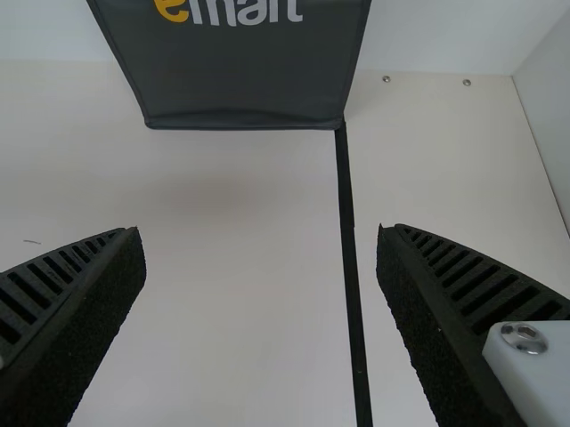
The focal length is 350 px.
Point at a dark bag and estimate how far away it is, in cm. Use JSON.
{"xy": [240, 80], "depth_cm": 44.0}
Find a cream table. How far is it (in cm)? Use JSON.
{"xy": [223, 267], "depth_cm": 44.1}
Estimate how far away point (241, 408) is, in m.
0.375
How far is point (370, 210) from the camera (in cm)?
48.4
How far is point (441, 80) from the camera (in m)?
0.597
